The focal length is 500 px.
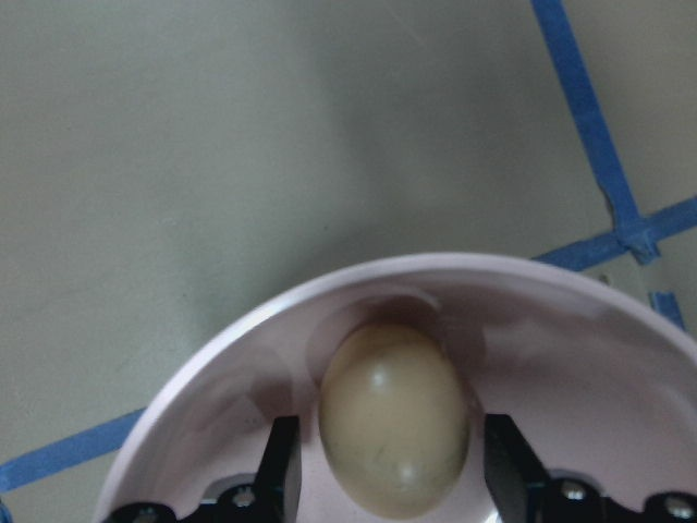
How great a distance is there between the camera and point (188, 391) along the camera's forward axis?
0.163m

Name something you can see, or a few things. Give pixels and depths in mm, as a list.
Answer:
- tan oval egg [393, 424]: 139 mm

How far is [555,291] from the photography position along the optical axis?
0.167 m

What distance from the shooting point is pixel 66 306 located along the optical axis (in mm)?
169

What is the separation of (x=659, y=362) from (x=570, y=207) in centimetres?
6.4

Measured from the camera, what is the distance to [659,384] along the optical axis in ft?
0.577

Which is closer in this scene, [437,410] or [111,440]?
[437,410]

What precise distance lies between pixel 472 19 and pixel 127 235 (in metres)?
0.137

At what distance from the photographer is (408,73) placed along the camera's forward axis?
170 millimetres

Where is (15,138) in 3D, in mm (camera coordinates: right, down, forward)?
(-112, -41, 167)

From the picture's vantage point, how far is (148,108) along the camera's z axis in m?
0.168

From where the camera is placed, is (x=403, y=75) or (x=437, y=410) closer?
(x=437, y=410)

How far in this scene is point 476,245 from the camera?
0.171m

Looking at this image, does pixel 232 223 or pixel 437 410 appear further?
pixel 232 223

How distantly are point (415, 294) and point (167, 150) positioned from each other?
9.5 cm

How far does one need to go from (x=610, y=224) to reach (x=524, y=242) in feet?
0.100

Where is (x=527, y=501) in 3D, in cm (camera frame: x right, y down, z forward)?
(4.0, 5.4, 11.5)

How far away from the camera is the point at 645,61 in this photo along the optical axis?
0.564ft
